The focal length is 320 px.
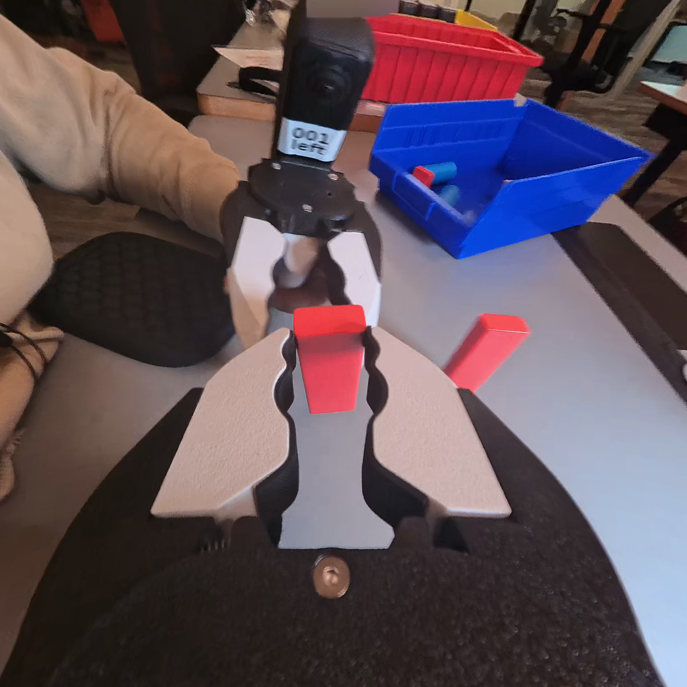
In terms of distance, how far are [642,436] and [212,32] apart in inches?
54.04

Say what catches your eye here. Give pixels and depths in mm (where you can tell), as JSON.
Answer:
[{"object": "red pillar block", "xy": [330, 367], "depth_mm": 152}, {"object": "red bin", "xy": [445, 62], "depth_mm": 635}, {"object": "blue bin", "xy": [549, 202], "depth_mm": 396}, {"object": "small red block", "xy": [423, 175]}, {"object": "grey table", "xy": [569, 445], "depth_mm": 266}]

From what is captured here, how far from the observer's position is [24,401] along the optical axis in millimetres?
205

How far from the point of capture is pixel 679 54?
4.410 meters

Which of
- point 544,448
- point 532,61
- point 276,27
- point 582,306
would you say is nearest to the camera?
point 544,448

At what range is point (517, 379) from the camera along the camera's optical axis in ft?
0.992

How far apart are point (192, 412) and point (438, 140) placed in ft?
1.830

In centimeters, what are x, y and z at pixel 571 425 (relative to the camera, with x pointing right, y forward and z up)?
(19.3, 27.9, -7.1)

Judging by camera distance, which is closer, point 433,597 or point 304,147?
point 433,597

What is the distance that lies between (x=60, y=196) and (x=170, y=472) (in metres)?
1.948

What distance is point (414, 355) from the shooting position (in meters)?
0.109

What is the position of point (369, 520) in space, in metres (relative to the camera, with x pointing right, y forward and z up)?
(0.016, 0.207, -0.117)

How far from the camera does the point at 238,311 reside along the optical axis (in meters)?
0.171

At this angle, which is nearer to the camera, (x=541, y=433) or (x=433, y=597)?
(x=433, y=597)

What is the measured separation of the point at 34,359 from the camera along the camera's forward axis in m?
0.222

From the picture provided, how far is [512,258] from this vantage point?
1.403ft

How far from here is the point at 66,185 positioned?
12.49 inches

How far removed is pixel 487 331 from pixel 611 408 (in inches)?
7.43
